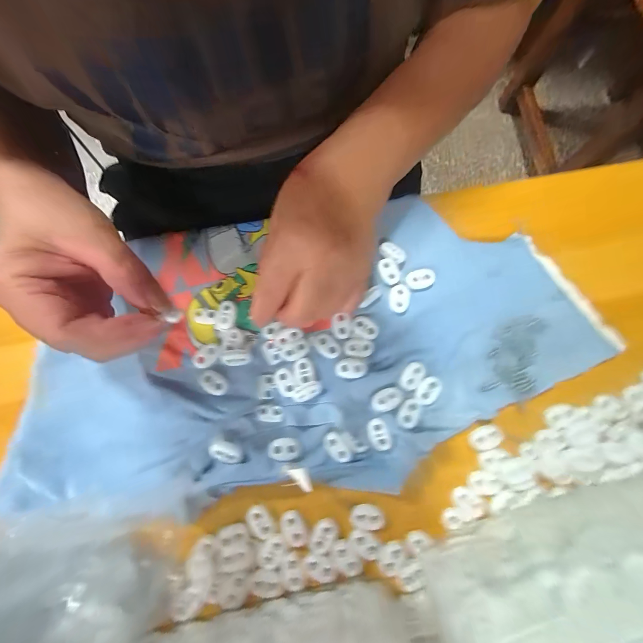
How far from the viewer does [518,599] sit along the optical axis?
0.125 metres

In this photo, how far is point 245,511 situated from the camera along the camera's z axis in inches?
7.52

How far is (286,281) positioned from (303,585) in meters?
0.201

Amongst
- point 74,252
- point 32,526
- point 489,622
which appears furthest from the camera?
point 32,526

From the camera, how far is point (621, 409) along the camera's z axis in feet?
0.647

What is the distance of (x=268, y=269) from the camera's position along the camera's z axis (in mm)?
165

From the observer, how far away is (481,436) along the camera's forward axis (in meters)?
0.194

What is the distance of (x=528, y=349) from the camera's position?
0.684ft

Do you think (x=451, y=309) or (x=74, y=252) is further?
(x=451, y=309)

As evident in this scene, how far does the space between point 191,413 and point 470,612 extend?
19.9 centimetres

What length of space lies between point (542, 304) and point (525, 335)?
28 millimetres

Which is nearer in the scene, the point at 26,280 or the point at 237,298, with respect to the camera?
the point at 26,280

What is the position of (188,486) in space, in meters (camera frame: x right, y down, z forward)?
(-0.092, 0.114, 0.186)

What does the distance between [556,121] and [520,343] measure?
3.934 feet

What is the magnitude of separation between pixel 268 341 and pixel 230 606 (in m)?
0.175

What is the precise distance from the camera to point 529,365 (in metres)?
0.205

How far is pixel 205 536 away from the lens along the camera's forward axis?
187 millimetres

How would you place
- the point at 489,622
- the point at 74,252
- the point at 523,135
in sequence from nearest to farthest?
the point at 489,622 → the point at 74,252 → the point at 523,135

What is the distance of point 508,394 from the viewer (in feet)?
0.665

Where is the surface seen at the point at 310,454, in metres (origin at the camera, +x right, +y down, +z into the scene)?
(-0.008, 0.096, 0.196)

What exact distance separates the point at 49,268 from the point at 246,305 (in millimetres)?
115

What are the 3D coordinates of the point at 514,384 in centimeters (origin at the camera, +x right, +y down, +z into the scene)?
(14.6, 4.7, 20.4)

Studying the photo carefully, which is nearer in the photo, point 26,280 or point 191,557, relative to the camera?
point 26,280
